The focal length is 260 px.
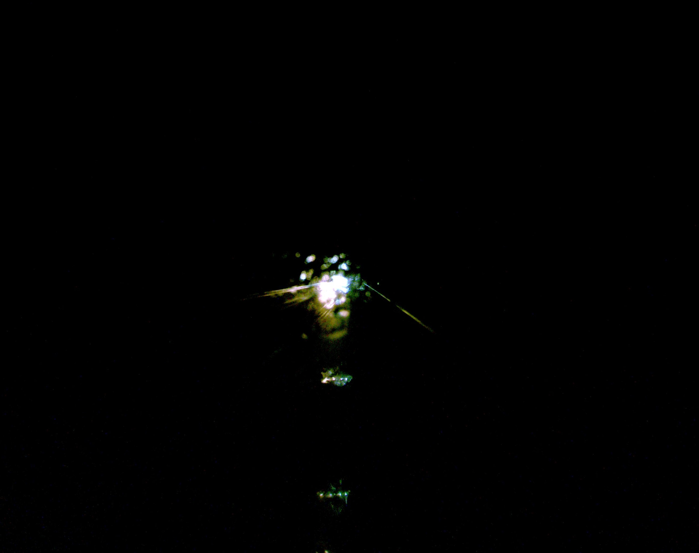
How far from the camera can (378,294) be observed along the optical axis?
74.2ft

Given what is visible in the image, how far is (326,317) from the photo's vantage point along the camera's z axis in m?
10.0

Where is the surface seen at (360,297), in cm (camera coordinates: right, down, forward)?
(43, 166, 1916)

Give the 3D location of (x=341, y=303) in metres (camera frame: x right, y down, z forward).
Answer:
(-0.79, 1.67, 15.78)

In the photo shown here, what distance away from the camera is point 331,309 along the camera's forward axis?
12562 millimetres

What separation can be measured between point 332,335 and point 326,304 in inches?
324

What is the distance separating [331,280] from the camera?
118 feet

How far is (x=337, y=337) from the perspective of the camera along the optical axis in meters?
6.80

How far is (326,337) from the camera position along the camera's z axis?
6.79 metres

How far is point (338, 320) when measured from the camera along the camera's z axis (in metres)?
9.29

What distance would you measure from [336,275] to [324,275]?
1571 mm

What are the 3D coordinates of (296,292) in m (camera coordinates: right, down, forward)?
(-5.65, 1.74, 25.64)

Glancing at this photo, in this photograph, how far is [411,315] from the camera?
10.2 meters

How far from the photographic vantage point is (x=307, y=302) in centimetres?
1621
